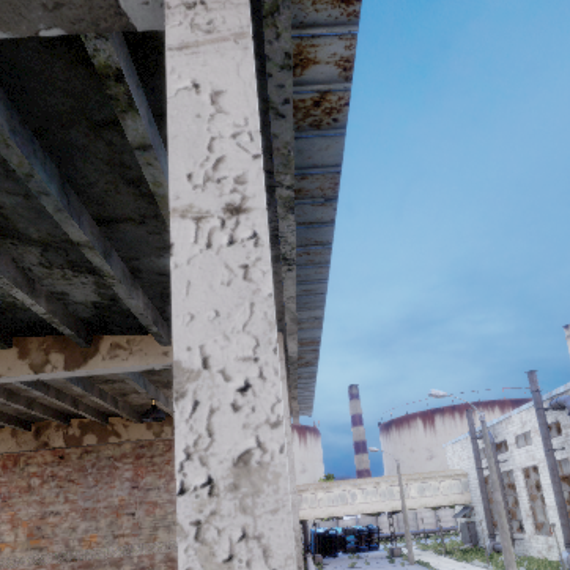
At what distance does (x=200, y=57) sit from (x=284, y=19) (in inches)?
34.0

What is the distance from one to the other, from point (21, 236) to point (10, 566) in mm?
12626

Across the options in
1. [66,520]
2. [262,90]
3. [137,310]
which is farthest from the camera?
[66,520]

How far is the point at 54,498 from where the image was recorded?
567 inches

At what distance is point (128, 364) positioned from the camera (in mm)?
8101

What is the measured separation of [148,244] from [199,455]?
447 cm

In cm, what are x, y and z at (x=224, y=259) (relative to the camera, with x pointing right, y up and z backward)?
(-23, 8, -204)

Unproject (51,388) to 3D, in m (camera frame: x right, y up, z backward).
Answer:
(-5.29, -2.42, -11.48)

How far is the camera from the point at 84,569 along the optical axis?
13.5 meters

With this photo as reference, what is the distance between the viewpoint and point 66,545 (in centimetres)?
1382

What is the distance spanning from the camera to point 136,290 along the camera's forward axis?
21.8 ft

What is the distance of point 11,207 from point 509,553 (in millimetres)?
23406

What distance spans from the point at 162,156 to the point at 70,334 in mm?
4369

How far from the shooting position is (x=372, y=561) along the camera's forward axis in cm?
4485

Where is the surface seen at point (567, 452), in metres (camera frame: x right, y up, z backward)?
(18.50, -11.01, -30.63)

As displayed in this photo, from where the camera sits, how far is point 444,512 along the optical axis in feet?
225

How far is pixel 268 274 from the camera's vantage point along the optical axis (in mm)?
2006

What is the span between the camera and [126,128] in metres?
3.88

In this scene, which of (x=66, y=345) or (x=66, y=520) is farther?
(x=66, y=520)

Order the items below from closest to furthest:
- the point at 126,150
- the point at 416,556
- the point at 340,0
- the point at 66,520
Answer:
the point at 340,0
the point at 126,150
the point at 66,520
the point at 416,556

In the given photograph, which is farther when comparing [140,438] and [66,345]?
[140,438]

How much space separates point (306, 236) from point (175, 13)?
131 inches

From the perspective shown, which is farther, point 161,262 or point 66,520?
point 66,520
